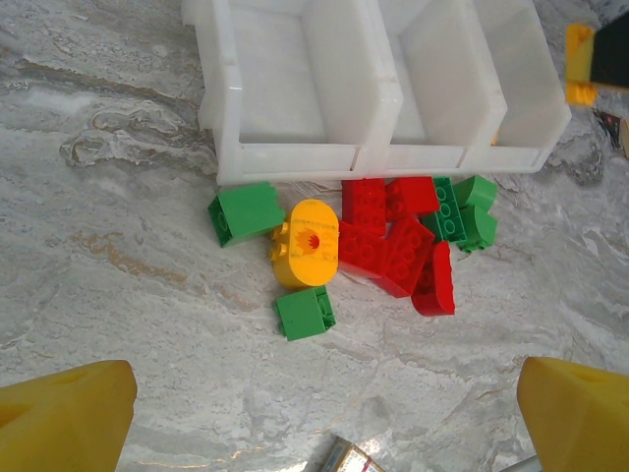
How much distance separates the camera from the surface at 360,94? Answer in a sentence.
The camera sees the surface at 360,94 at a depth of 291 mm.
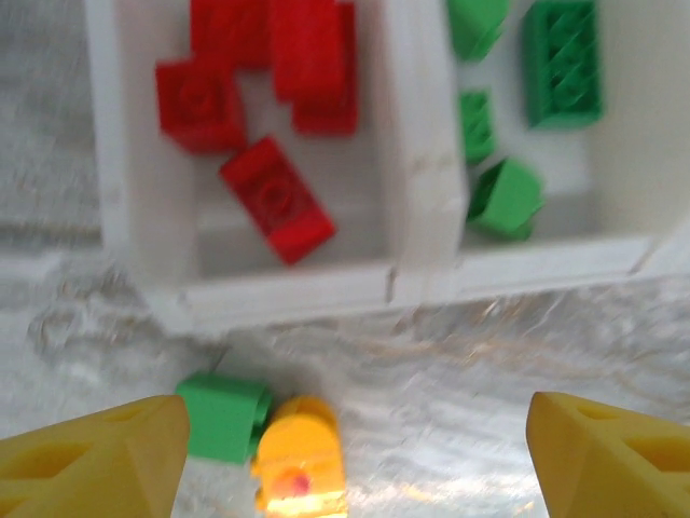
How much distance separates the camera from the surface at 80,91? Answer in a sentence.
The camera sees the surface at 80,91 at a depth of 229 mm.
